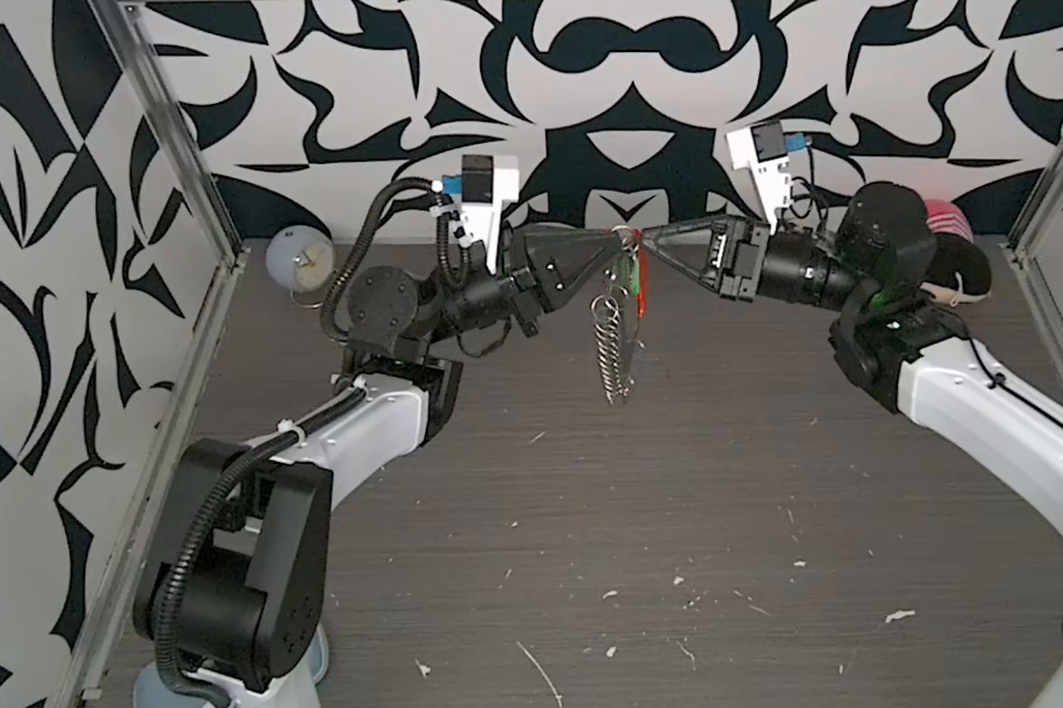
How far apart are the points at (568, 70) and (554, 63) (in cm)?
1.9
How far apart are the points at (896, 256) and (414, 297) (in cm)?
36.0
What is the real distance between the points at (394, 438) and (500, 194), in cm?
21.0
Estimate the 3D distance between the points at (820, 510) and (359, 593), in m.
0.526
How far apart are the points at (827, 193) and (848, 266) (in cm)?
60.6
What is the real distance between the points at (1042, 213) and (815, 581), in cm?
67.6
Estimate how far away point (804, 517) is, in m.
0.964
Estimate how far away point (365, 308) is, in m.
0.645
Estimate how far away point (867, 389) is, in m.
0.661
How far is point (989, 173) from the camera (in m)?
1.204
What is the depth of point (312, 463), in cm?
52.9
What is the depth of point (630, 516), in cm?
96.6
